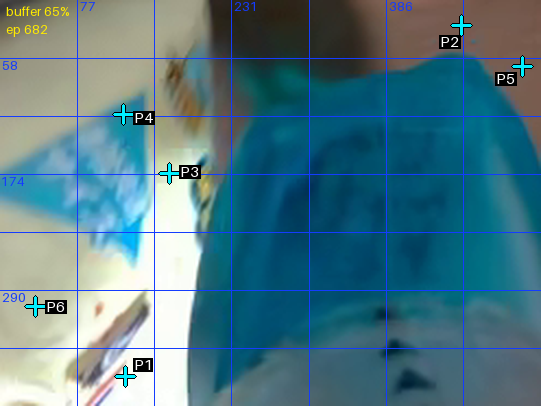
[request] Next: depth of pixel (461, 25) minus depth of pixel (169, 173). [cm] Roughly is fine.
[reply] Just about 6 cm.
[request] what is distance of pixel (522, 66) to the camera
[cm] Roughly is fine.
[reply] Roughly 22 cm from the viewpoint.
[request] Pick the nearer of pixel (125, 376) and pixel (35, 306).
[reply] Pixel (35, 306), it seems.
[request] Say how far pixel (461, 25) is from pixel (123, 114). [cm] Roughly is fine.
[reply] approx 12 cm
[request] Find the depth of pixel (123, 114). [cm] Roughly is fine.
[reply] Roughly 14 cm.
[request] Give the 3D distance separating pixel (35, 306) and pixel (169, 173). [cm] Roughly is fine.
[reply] Looks like 4 cm.
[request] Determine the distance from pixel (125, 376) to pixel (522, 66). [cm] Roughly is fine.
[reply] I'd say 16 cm.
